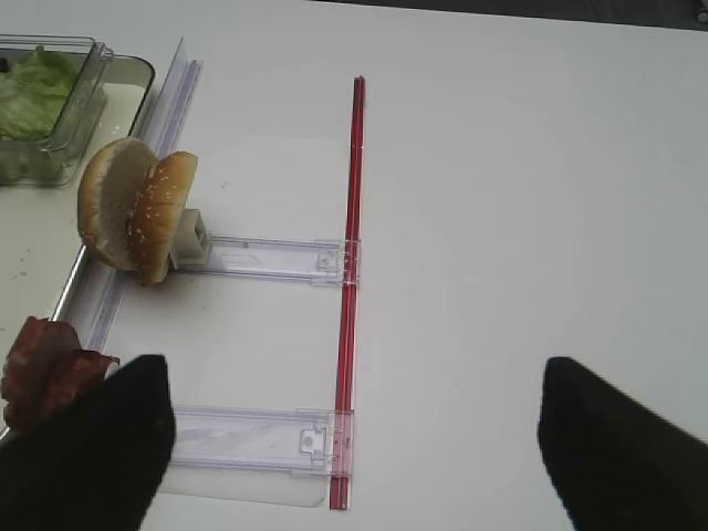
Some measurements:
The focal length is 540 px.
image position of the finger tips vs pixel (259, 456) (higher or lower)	Higher
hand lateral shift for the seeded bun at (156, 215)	Left 11.9 centimetres
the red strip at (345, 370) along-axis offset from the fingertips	20.6 centimetres
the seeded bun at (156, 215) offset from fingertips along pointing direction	21.3 centimetres
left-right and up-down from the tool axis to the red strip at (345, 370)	Left 0.6 centimetres; down 13.4 centimetres
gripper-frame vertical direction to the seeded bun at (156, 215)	Down
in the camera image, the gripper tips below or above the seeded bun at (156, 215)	Below
